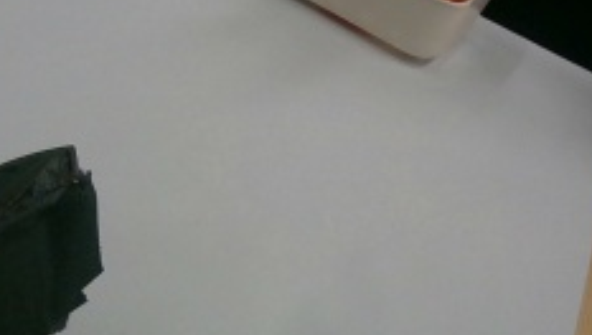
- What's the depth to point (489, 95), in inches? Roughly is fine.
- 16in
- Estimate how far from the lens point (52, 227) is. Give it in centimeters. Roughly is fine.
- 8cm
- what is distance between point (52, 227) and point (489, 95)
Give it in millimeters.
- 383mm
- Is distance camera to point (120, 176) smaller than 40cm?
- Yes
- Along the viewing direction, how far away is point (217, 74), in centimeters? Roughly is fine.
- 31cm
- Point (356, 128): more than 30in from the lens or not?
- No
